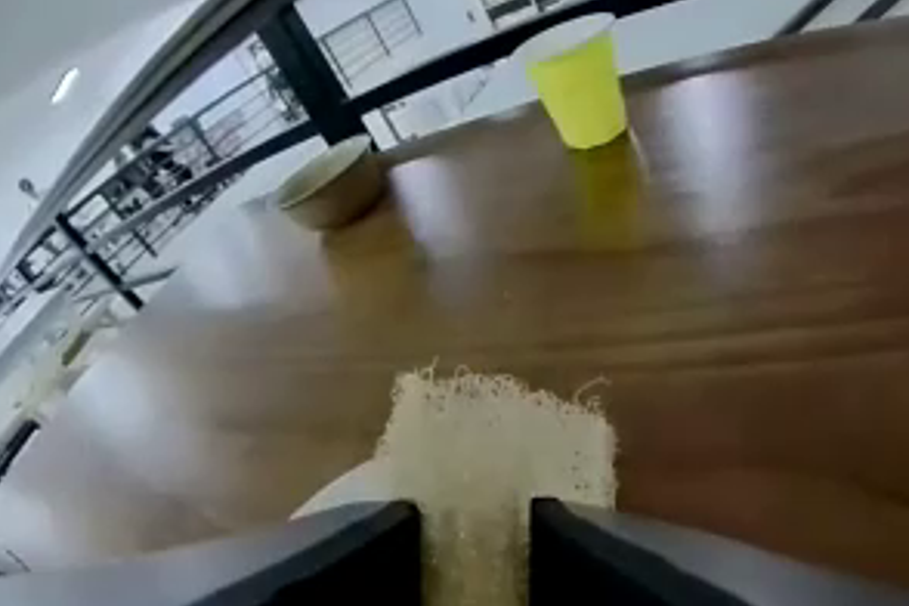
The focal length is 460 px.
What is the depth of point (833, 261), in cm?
16.7
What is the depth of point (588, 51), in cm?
27.8
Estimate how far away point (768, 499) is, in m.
0.118
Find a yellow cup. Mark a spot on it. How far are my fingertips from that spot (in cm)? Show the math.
Where the fingertips would meet: pixel (442, 488), depth ~ 10.7 cm
Yellow cup: pixel (570, 60), depth ~ 28.2 cm
Ahead = object depth - fingertip depth = 28.2 - 10.7 = 17.5 cm
Right of the fingertips ~ 7.1 cm
Down from the fingertips ~ -18.8 cm
Straight-line distance = sqrt(ahead**2 + right**2 + down**2) = sqrt(17.5**2 + 7.1**2 + (-18.8)**2) = 26.6 cm
